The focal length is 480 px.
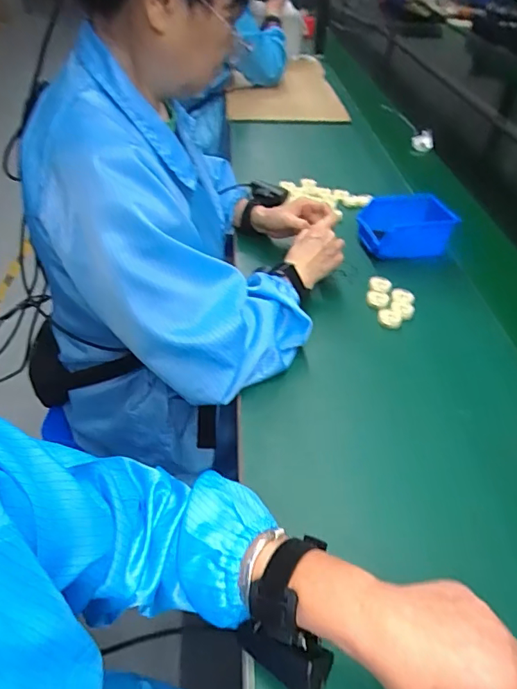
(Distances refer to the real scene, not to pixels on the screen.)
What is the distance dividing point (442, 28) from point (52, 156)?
2407 millimetres

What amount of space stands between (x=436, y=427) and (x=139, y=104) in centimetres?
50.7

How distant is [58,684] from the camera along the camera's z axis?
24.6 centimetres

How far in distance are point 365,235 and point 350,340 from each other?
0.826 ft

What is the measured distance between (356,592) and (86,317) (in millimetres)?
491

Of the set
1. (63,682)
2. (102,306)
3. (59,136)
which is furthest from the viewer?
(102,306)

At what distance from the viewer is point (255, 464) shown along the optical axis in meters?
0.553

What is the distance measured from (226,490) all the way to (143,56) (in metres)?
0.486

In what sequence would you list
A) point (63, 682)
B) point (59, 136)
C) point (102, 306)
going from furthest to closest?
point (102, 306) → point (59, 136) → point (63, 682)

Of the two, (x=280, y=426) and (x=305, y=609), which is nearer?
(x=305, y=609)

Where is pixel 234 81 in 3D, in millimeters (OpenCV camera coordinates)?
(-71, -770, 1415)

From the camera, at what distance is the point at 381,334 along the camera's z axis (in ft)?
2.277

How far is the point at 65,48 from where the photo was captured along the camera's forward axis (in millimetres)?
544

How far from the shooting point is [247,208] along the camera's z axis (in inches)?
33.04

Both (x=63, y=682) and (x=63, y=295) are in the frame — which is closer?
(x=63, y=682)

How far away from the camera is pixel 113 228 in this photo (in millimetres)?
514

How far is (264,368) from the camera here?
592 millimetres

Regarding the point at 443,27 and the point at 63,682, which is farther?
the point at 443,27

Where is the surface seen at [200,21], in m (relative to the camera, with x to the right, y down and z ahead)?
(-0.060, -0.335, 0.501)

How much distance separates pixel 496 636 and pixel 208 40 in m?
0.590

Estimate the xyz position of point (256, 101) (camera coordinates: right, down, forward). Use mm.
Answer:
(-5, -722, 1435)

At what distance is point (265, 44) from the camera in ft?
4.396

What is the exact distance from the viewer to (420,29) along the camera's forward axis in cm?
225.7
